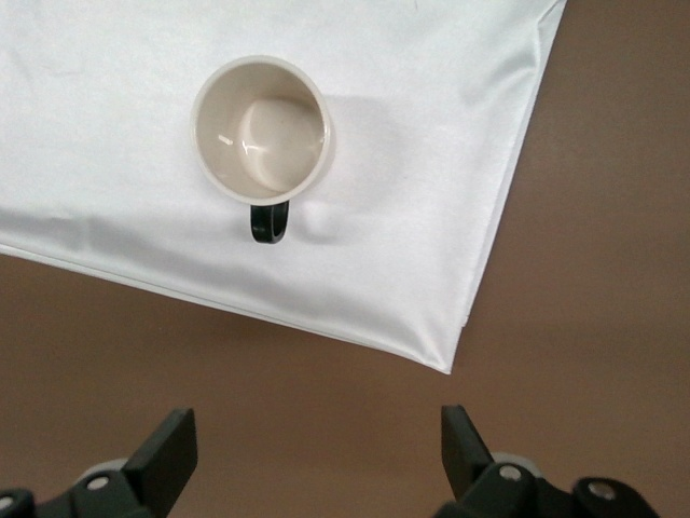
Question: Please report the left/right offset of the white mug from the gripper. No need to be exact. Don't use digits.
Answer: Sixty millimetres to the left

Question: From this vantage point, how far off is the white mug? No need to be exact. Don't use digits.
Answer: Three hundred fifty-seven millimetres

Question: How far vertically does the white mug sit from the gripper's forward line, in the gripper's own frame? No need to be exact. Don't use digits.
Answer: One hundred forty-eight millimetres up

